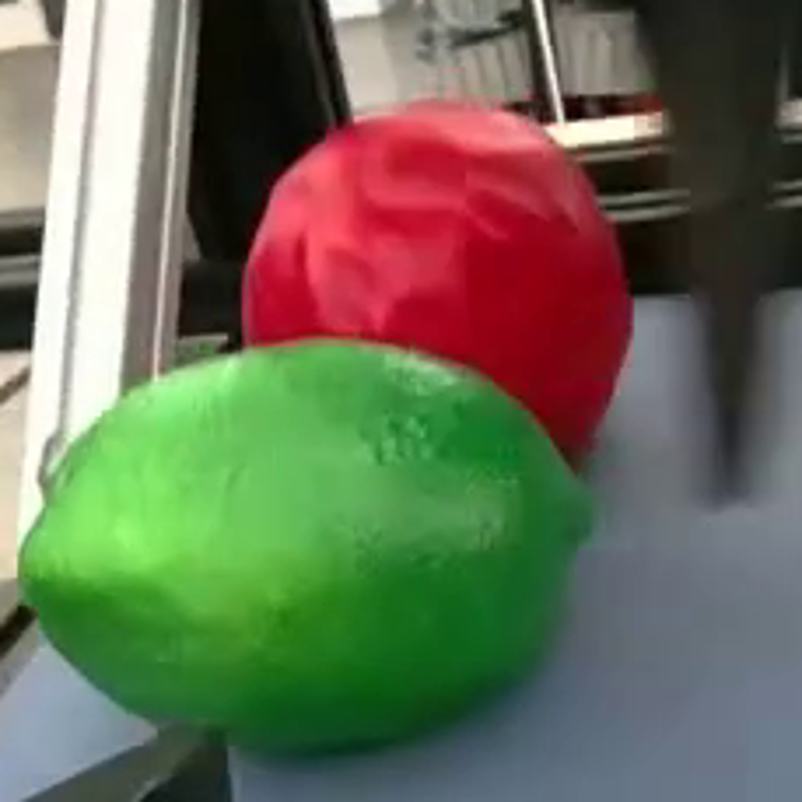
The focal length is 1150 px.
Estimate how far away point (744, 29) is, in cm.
12.4
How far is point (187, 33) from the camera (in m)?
0.227
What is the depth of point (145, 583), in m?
0.127
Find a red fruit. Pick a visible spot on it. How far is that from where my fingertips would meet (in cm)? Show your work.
Where the fingertips would meet: pixel (636, 767), depth ≈ 10.9 cm
Red fruit: pixel (432, 250), depth ≈ 16.9 cm
Ahead = object depth − fingertip depth = 16.9 − 10.9 = 6.0 cm
Right of the fingertips ≈ -2.4 cm
Down from the fingertips ≈ -6.6 cm
Straight-line distance = √(ahead² + right² + down²) = √(6.0² + (-2.4)² + (-6.6)²) = 9.2 cm
